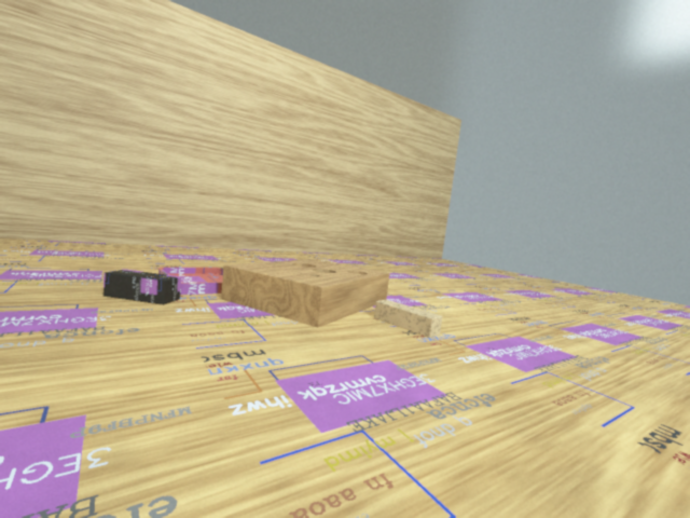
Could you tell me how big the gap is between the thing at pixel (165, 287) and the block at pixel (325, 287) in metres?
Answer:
~0.047 meters.
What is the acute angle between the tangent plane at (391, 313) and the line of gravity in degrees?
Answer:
~1 deg.
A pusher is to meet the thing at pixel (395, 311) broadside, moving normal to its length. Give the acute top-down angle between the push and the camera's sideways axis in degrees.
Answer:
~46 deg.
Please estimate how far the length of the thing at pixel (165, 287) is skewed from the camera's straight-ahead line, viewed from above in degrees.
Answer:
~84 deg.
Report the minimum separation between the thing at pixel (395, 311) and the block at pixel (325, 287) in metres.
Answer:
~0.027 meters.
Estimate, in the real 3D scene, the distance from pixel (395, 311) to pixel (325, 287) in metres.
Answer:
~0.094 meters.
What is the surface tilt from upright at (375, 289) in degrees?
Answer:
~0 deg.
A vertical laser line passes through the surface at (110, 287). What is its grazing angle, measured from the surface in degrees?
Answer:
~0 deg.
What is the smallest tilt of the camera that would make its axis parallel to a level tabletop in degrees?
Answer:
~6 deg.
